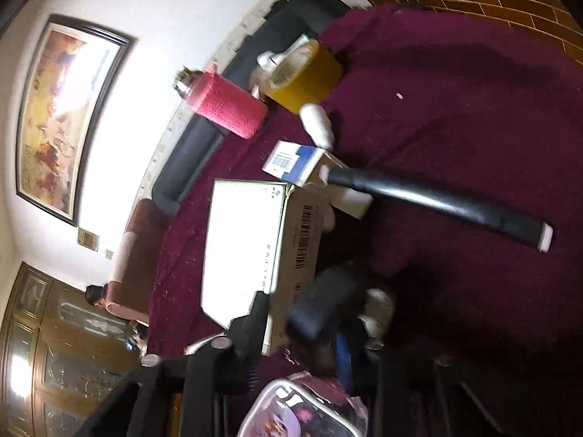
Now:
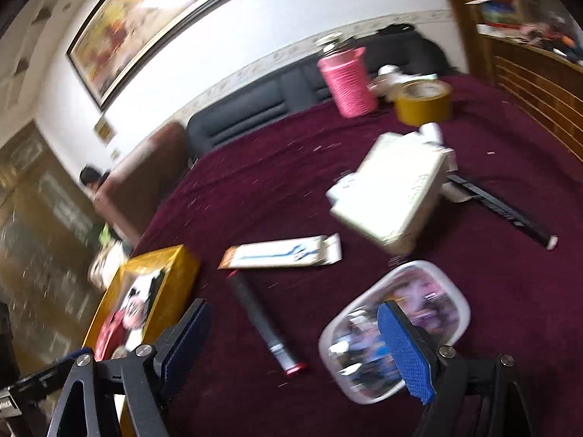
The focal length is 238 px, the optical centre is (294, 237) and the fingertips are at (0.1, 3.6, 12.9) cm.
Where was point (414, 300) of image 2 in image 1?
[291, 423]
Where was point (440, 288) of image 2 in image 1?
[313, 408]
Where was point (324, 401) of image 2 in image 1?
out of view
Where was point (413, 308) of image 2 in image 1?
[291, 432]
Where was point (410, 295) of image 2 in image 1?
[285, 417]
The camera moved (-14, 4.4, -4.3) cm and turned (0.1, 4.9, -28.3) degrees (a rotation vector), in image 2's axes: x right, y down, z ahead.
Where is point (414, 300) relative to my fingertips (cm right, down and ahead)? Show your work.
In image 1: (291, 423)
Lens distortion: too large to triangulate
Estimated depth: about 14.2 cm
Right of the camera: about 8.1 cm
Down from the camera: about 4.3 cm
Offset = (right, down, depth) - fingertips = (8.1, 4.3, 14.2) - (0.1, 3.6, 12.9) = (8.0, 0.7, 1.3) cm
Between the fingers? no
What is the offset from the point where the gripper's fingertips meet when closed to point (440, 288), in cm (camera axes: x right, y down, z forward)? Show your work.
In image 1: (313, 408)
Lens distortion: too large to triangulate
Estimated depth: about 13.9 cm
Right of the camera: about 10.1 cm
Down from the camera: about 3.6 cm
Offset = (right, down, depth) - fingertips = (10.1, 3.6, 13.9) - (0.1, 3.6, 12.9) = (10.0, 0.0, 1.0) cm
Between the fingers? no
